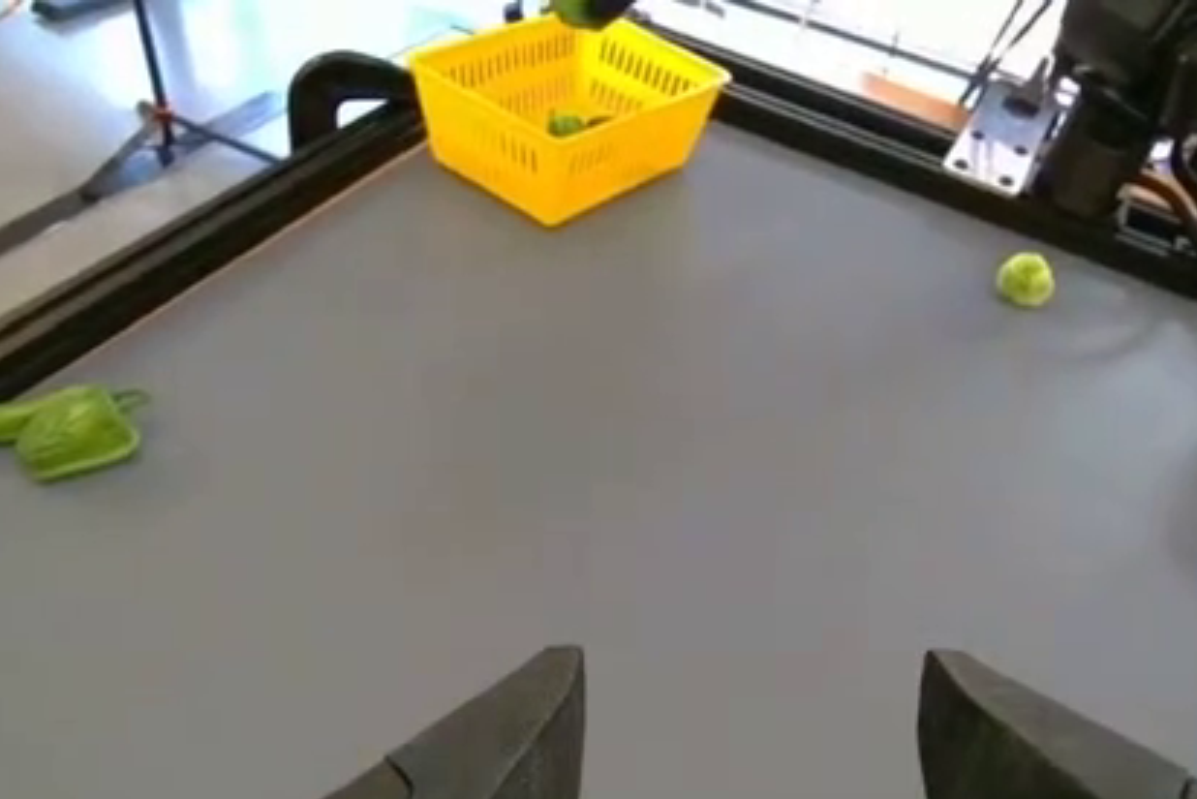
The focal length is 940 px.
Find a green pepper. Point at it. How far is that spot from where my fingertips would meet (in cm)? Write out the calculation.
Where the fingertips would meet: at (732, 697), depth ≈ 11.0 cm
Green pepper: at (76, 437), depth ≈ 33.2 cm
Ahead = object depth - fingertip depth = 33.2 - 11.0 = 22.2 cm
Right of the fingertips ≈ -21.2 cm
Down from the fingertips ≈ -5.3 cm
Straight-line distance = sqrt(ahead^2 + right^2 + down^2) = sqrt(22.2^2 + (-21.2)^2 + (-5.3)^2) = 31.2 cm
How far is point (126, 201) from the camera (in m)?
1.85
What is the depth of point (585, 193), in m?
0.50
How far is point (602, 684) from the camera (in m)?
0.32
